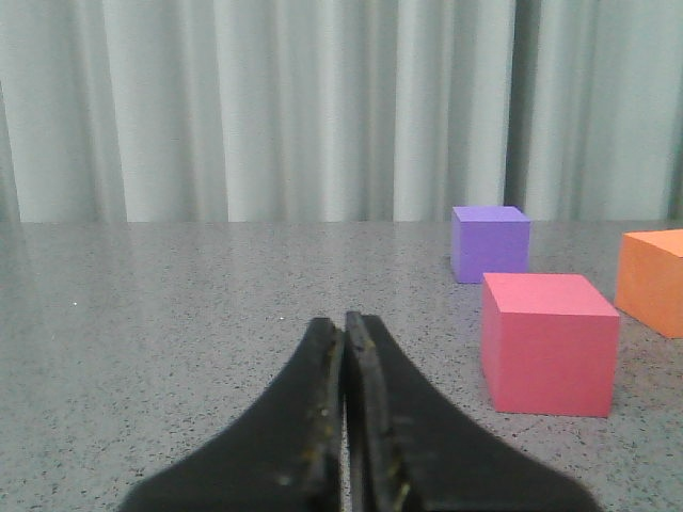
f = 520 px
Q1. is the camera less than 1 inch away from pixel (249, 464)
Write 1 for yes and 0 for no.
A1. 0

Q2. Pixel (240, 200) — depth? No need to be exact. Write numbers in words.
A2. Twenty-eight inches

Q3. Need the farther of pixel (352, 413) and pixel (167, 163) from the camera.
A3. Pixel (167, 163)

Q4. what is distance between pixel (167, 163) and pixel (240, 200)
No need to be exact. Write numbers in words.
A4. Five inches

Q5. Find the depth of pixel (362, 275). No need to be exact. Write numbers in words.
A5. Twenty inches

